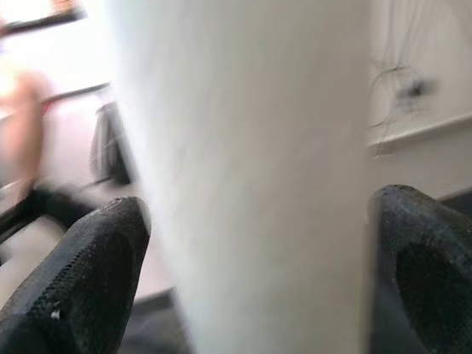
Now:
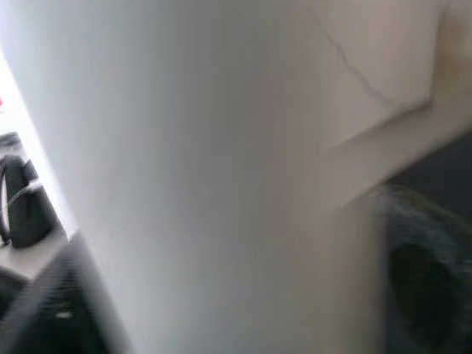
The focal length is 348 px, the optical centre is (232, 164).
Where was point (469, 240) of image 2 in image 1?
on the gripper
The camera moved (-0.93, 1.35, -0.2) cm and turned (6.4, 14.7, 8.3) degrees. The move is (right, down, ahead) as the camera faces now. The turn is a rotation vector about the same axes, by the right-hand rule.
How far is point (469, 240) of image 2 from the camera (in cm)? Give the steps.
In image 1: it moves with the camera, so can't triangulate
Estimated depth ≈ 7.6 cm
